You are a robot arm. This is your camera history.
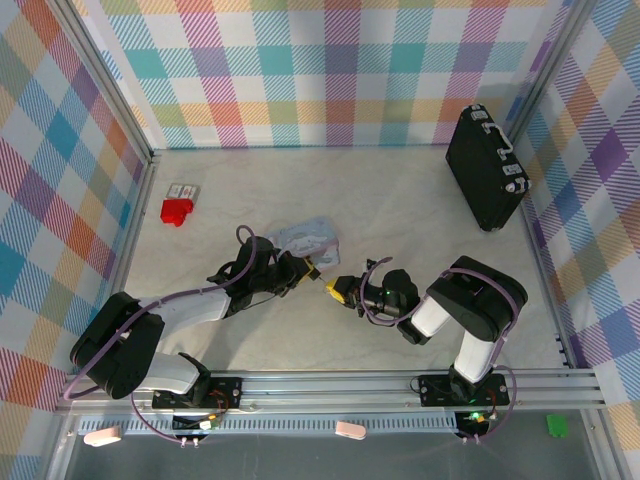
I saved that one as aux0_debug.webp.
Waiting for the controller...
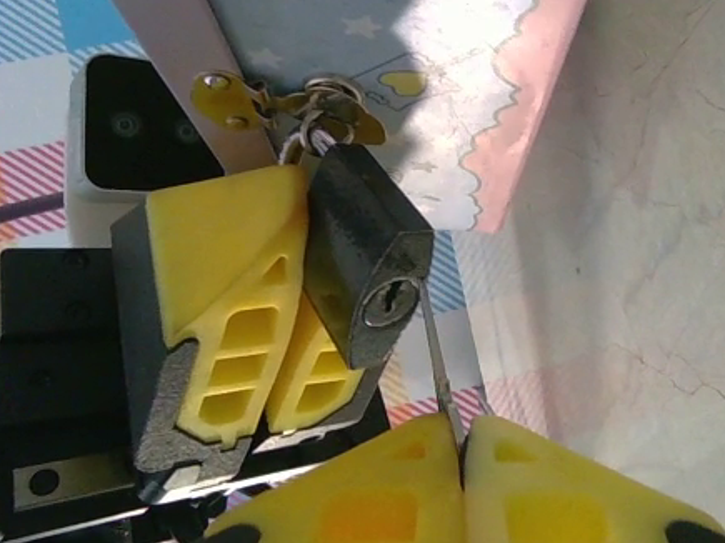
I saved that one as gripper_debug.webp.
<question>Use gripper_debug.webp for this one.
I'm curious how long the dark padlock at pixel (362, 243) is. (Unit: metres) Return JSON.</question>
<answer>{"answer_m": 0.039}</answer>
